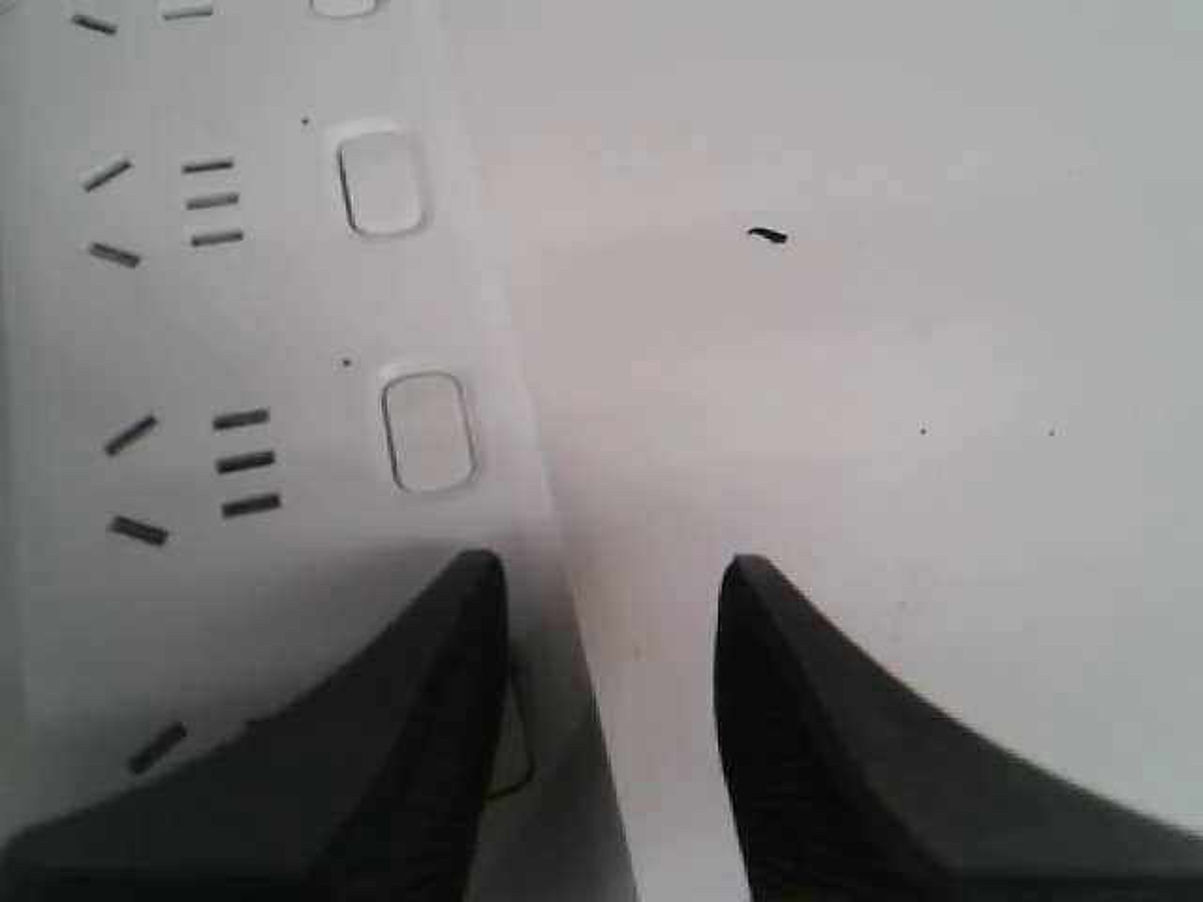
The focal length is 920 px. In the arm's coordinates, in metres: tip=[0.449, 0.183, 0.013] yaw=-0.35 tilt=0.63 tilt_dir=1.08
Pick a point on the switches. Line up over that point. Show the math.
Switches: pixel (427, 433)
Where the gripper would land: (602, 670)
Gap right in the picture ≈ -0.026 m
Gap up in the picture ≈ 0.033 m
Picture right, in the arm's axes = (cos(yaw), sin(yaw)) = (cos(-0.35), sin(-0.35)) = (0.939, -0.343)
Picture up, in the arm's axes = (-sin(yaw), cos(yaw)) = (0.343, 0.939)
Move = gap right × picture right + gap up × picture up = -0.026 × (0.939, -0.343) + 0.033 × (0.343, 0.939) = (-0.013, 0.040) m
New position = tip + move = (0.449, 0.183) + (-0.013, 0.040) = (0.436, 0.223) m
Length of the move = √((-0.013)² + 0.040²) = 0.042 m
Lined up already (within 0.02 m)? 0.042 ≥ 0.02, so no
